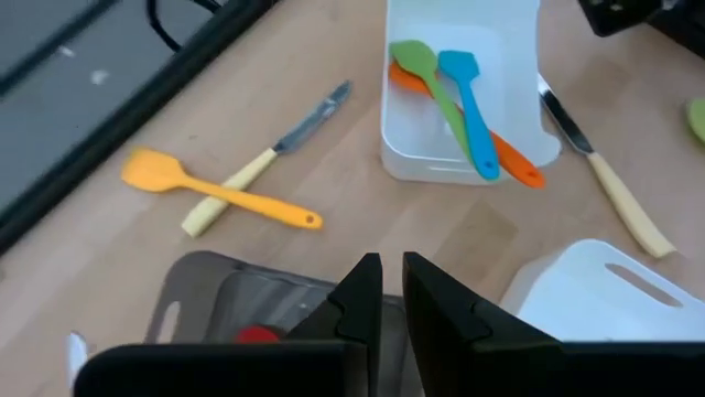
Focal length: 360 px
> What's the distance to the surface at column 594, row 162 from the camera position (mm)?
353 millimetres
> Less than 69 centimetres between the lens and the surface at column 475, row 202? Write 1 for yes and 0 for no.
1
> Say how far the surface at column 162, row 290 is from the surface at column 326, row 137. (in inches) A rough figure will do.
8 inches
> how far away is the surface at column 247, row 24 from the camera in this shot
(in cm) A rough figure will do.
39 centimetres
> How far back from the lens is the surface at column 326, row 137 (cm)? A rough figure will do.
36 centimetres
